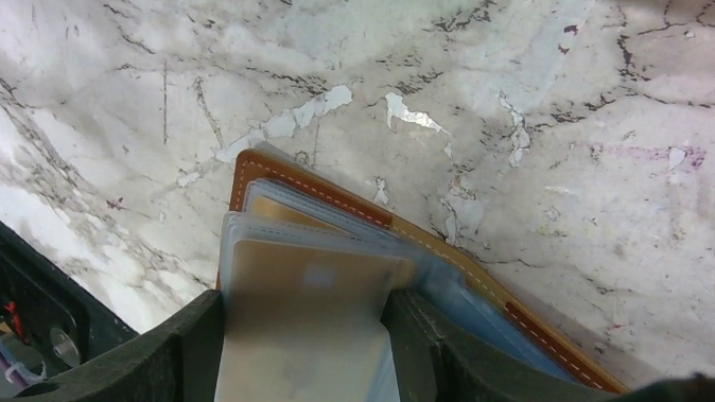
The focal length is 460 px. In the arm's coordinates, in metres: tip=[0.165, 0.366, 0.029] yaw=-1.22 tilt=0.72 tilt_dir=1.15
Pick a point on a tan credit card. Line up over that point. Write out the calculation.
Tan credit card: at (307, 342)
Where the gripper would land: (310, 298)
Gap right in the picture ~ 0.002 m
Gap up in the picture ~ -0.013 m
Picture right, in the arm's axes = (cos(yaw), sin(yaw)) = (cos(-1.22), sin(-1.22)) = (0.344, -0.939)
Picture up, in the arm's axes = (-sin(yaw), cos(yaw)) = (0.939, 0.344)
Move = gap right * picture right + gap up * picture up = 0.002 * (0.344, -0.939) + (-0.013) * (0.939, 0.344) = (-0.012, -0.006) m
Target = tip + move = (0.165, 0.366) + (-0.012, -0.006) = (0.153, 0.360) m
Distance to move = sqrt((-0.012)**2 + (-0.006)**2) = 0.013 m
Lined up before the move (within 0.02 m)? 0.013 < 0.02, so yes
